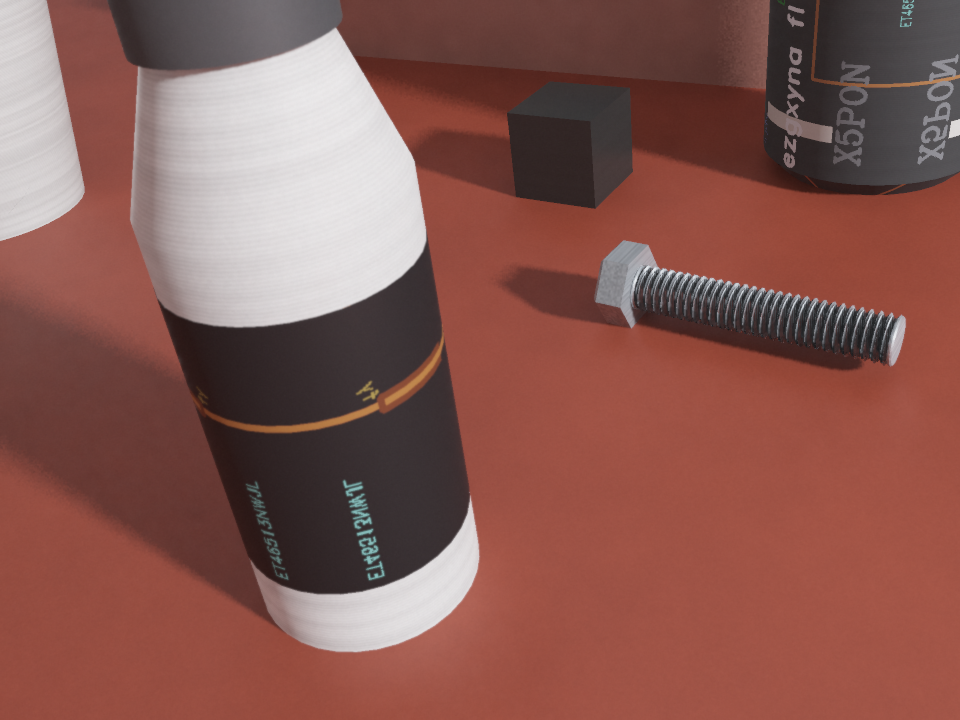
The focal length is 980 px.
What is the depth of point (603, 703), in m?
0.161
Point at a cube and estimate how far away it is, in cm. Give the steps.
Location: (571, 143)
Edge pixels: (568, 83), (572, 204)
Apparent size = √((572 − 568)² + (204 − 83)²) = 121 px
Actual size ≈ 4.1 cm
Distance from the camera = focal length × actual size / apparent size = 980 × 4.1 / 121 = 33.2 cm
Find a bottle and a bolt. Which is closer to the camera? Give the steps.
Bottle: pixel (302, 312), depth ≈ 13.7 cm
Bolt: pixel (740, 308), depth ≈ 23.2 cm
Depths: 13.7 < 23.2
Answer: bottle
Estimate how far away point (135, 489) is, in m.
0.222
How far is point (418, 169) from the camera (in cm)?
35.3
